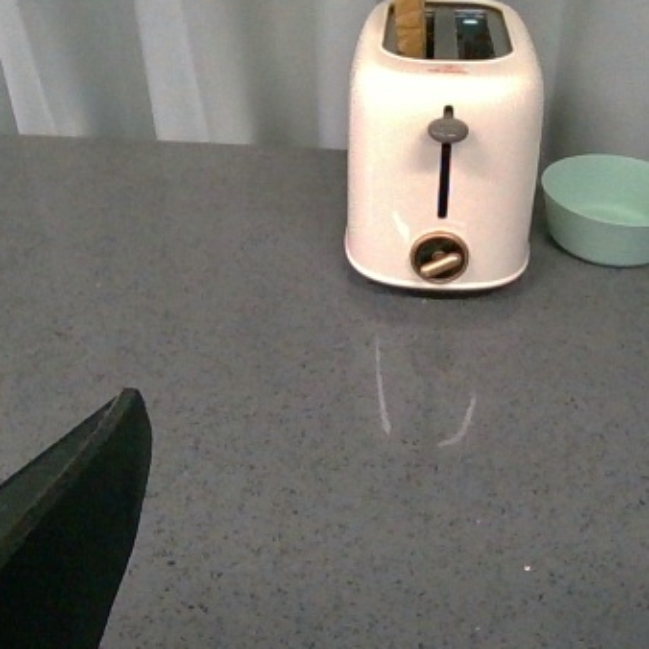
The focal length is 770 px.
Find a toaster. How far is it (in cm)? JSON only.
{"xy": [446, 123], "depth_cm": 46.2}
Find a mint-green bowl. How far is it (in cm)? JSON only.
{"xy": [634, 225], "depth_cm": 56.1}
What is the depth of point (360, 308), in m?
0.544
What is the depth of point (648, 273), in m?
0.591
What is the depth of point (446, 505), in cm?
39.7
